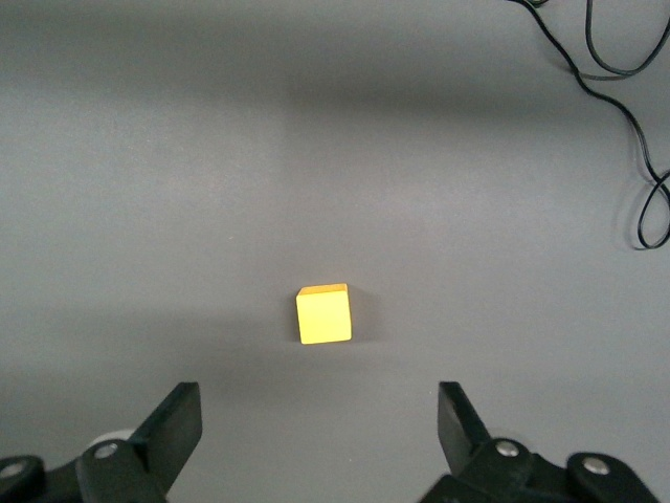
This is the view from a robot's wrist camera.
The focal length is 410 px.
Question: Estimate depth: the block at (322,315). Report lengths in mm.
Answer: 399mm.

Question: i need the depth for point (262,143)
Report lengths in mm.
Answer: 438mm.

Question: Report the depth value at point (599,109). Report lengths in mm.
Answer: 427mm.

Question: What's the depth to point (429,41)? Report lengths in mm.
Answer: 426mm.

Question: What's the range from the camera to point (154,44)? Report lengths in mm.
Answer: 434mm.

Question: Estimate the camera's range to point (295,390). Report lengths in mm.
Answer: 456mm.

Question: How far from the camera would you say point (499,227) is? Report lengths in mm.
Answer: 438mm.

